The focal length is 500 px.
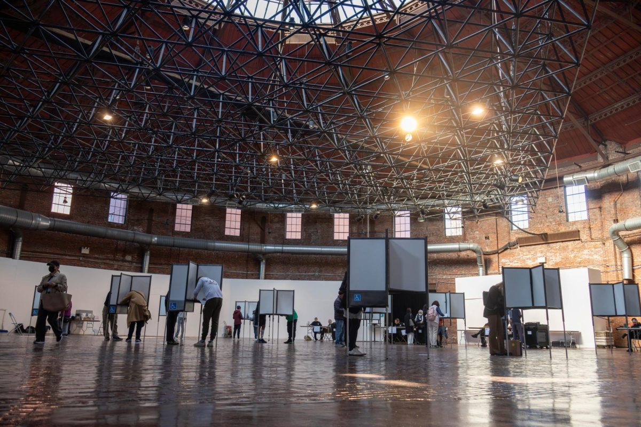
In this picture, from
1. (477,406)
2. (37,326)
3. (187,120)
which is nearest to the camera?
(477,406)

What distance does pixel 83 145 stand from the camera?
27188 millimetres

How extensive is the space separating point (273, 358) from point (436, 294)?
1583cm

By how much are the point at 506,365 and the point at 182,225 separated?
88.9 feet

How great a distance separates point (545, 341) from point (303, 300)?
535 inches

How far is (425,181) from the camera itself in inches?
936

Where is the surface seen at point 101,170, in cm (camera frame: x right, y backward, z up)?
(-1041, -2395, 205)

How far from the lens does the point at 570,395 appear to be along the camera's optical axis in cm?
352

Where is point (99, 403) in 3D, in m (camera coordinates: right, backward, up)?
(-1.13, -2.58, -0.97)

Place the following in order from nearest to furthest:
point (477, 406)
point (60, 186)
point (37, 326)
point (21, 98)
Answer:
1. point (477, 406)
2. point (37, 326)
3. point (21, 98)
4. point (60, 186)

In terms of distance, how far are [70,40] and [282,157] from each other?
30.4 ft

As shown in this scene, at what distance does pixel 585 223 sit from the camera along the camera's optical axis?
84.7 ft

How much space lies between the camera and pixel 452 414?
8.25ft

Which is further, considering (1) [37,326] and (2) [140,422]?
(1) [37,326]

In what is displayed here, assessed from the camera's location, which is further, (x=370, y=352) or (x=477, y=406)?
(x=370, y=352)

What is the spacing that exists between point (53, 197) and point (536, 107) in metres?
24.4

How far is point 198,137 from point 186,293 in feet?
31.7

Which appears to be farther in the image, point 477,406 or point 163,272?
point 163,272

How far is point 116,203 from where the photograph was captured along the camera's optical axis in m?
29.9

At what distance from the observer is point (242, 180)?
93.7 feet

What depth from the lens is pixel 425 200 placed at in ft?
94.6

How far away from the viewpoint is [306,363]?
6.54 metres

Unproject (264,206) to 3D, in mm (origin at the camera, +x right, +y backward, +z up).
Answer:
(-3381, -30484, 437)
